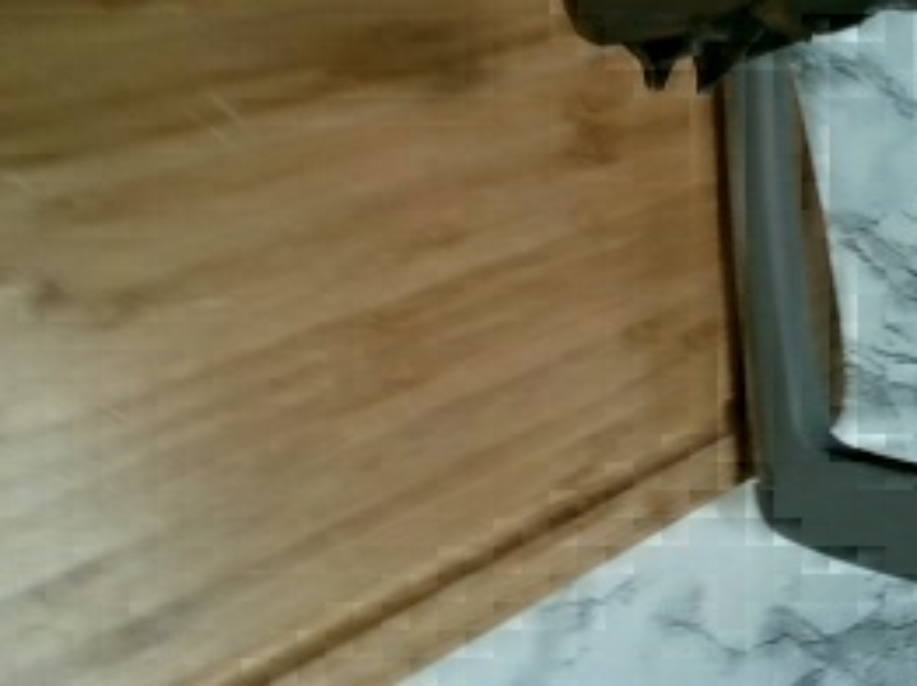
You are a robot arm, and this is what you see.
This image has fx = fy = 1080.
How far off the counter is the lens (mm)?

260 mm.

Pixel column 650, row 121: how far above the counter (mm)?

19 mm.

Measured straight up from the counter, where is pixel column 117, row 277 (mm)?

24 mm.

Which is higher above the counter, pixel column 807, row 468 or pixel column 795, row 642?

Pixel column 807, row 468.

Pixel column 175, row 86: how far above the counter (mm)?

24 mm.

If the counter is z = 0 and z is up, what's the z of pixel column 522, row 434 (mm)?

21 mm.

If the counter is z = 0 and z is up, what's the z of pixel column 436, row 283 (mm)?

22 mm.

